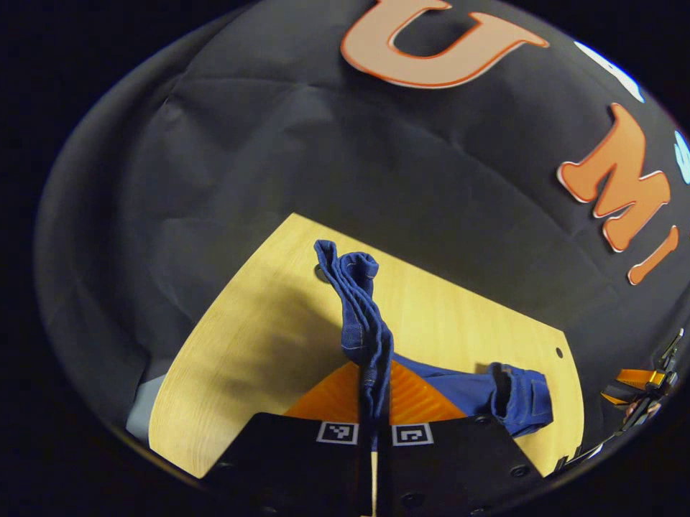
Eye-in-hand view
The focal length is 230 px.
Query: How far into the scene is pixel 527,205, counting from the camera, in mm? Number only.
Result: 321
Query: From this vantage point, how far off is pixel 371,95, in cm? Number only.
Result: 27.8
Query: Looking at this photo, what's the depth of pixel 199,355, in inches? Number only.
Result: 9.0
